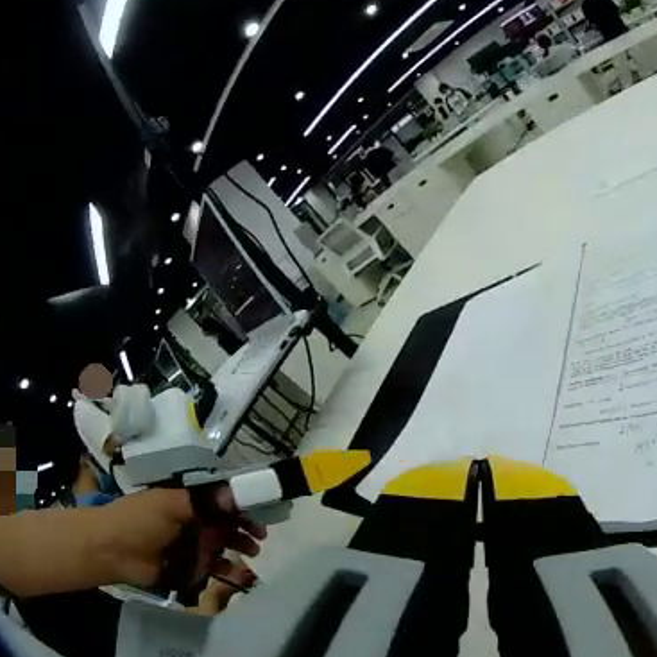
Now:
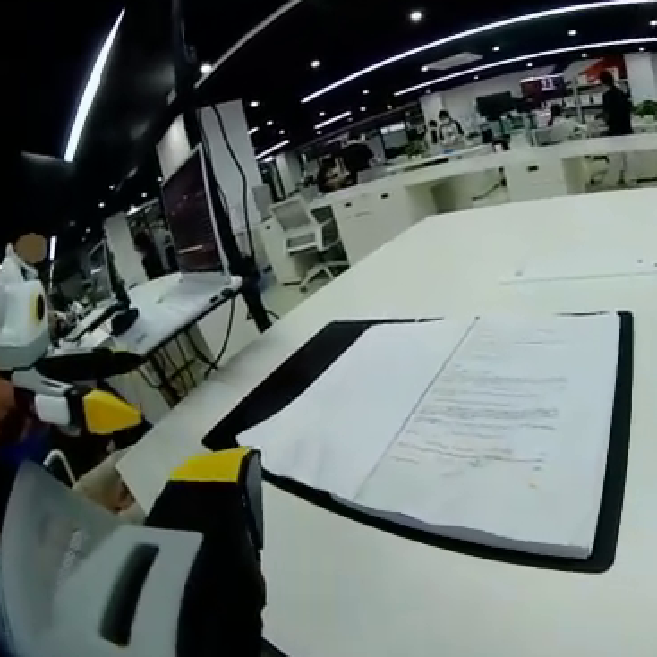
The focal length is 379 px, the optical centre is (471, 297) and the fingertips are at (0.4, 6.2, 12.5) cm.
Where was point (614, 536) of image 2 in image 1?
out of view
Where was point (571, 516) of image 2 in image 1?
out of view
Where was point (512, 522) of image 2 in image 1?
out of view
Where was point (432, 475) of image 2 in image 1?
[624, 452]
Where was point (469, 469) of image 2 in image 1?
out of view
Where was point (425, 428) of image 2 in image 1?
[587, 395]
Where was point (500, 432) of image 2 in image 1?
out of view
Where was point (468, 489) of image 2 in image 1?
out of view
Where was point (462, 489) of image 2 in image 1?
out of view
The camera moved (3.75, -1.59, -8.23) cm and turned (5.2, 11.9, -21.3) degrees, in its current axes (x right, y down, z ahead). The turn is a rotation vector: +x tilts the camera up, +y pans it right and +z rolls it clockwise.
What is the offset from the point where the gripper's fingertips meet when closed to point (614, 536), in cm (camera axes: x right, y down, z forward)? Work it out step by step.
Match in image 1: out of view, so can't triangulate
Depth ≈ 19.6 cm
Right of the camera ≈ 9.2 cm
Down from the camera ≈ 15.4 cm
Offset = (right, down, depth) − fingertips = (9.2, 15.4, 19.6) − (0.4, 6.2, 12.5) = (8.8, 9.2, 7.1) cm
Would the fingertips close on that exact spot? no
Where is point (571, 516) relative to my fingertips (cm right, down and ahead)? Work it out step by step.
Match in image 1: out of view, so can't triangulate
Depth ≈ 21.1 cm
Right of the camera ≈ 6.5 cm
Down from the camera ≈ 14.3 cm
Offset = (right, down, depth) − fingertips = (6.5, 14.3, 21.1) − (0.4, 6.2, 12.5) = (6.1, 8.1, 8.6) cm
Would the fingertips close on that exact spot? no
